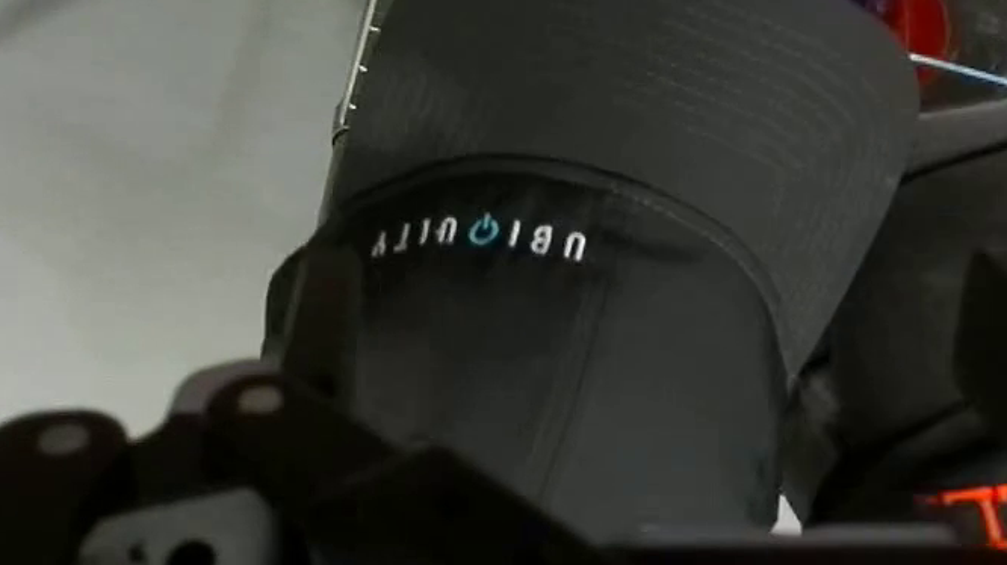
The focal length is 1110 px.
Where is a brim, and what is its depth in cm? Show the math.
Pixel: (598, 47)
Endpoints: (382, 24), (887, 206)
Apparent size = sqrt((887 - 382)^2 + (206 - 24)^2) = 537 px
Real size ≈ 16.4 cm
Distance = focal length * real size / apparent size = 1110 * 16.4 / 537 = 33.9 cm
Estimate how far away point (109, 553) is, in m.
0.104
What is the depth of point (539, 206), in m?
0.313
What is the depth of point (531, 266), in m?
0.306
